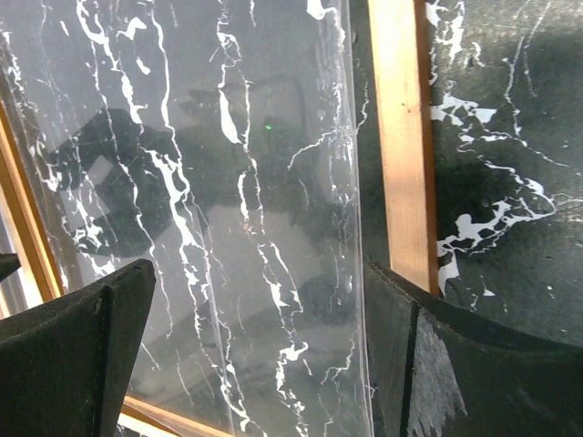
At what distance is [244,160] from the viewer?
0.209 meters

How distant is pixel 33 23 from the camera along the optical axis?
0.253m

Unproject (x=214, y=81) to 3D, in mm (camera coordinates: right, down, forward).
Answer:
(-40, -71, 202)

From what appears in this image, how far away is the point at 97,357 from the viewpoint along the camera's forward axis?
0.326ft

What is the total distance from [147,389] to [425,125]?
12.20 inches

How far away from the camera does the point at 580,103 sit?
138 mm

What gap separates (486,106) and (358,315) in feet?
0.375

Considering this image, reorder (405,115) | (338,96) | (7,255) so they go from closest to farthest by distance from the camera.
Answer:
(405,115), (338,96), (7,255)

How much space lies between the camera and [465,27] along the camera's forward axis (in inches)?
5.73

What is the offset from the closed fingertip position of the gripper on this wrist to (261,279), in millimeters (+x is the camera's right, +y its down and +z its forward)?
(-3, 16, 81)

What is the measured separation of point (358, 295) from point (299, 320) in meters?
0.043

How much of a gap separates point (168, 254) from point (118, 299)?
15.2 centimetres

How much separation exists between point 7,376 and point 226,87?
165 mm

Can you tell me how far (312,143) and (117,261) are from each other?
7.41 inches

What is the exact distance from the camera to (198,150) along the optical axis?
0.222m

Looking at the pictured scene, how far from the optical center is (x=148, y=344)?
30.8cm

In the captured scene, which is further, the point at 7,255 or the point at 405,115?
the point at 7,255

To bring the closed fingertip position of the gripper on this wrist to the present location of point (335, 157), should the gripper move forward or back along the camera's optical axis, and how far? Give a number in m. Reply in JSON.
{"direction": "forward", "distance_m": 0.036}

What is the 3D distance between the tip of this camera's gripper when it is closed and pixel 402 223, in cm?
6.4

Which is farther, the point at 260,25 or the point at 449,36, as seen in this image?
the point at 260,25

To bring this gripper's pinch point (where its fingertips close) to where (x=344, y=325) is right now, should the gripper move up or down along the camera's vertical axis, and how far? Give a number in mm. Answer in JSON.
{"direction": "down", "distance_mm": 38}

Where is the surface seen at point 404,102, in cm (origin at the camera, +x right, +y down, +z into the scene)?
(4.1, -4.3, 14.7)

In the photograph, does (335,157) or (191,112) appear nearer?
(335,157)

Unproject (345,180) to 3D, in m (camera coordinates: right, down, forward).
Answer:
(0.025, -0.018, 0.186)

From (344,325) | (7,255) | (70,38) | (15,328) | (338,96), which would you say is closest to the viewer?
(15,328)

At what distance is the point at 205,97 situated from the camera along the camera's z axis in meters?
0.208

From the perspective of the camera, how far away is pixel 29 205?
317 mm
